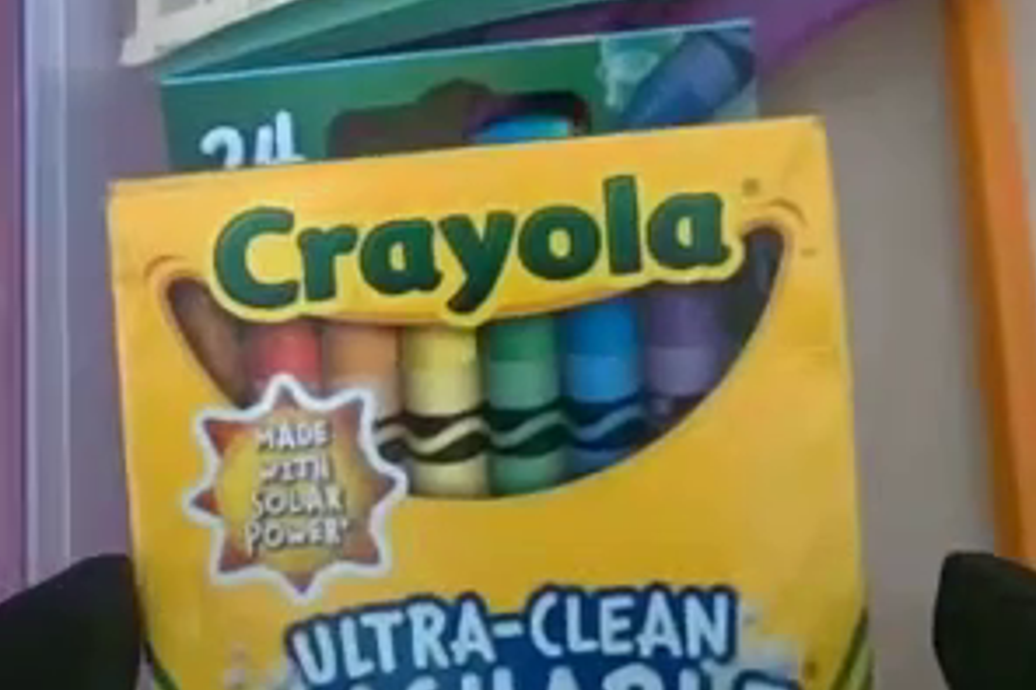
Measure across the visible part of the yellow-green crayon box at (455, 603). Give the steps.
Physical span ≈ 6.7 cm
Endpoints: (150, 626), (858, 573)
Span in the image = √((858 - 150)² + (626 - 573)²) = 710 px
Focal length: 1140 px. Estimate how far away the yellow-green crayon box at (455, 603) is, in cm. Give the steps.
Depth = focal length × physical span / span in the image = 1140 × 6.7 / 710 = 10.8 cm
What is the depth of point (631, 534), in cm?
10.5
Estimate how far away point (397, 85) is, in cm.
13.1
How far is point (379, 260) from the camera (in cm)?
10.7
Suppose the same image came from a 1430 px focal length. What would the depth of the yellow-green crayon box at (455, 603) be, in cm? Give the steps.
Depth = focal length × physical span / span in the image = 1430 × 6.7 / 710 = 13.5 cm
